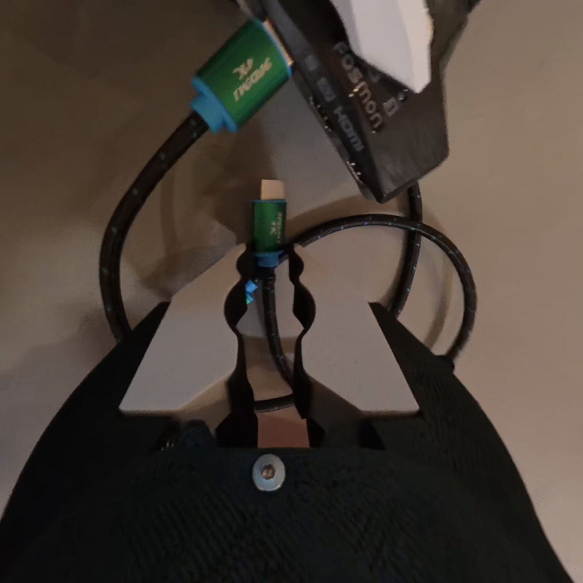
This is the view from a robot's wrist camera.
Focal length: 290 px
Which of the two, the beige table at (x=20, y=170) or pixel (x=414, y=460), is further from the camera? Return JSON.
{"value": "beige table at (x=20, y=170)"}
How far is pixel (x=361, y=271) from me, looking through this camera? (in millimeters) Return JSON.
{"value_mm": 179}
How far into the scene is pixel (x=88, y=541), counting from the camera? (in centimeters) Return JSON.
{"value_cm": 4.3}
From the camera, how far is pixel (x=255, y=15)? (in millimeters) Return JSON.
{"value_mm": 84}
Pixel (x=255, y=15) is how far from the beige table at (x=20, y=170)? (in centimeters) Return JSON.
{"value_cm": 12.6}
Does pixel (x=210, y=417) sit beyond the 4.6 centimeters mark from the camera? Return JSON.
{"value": true}
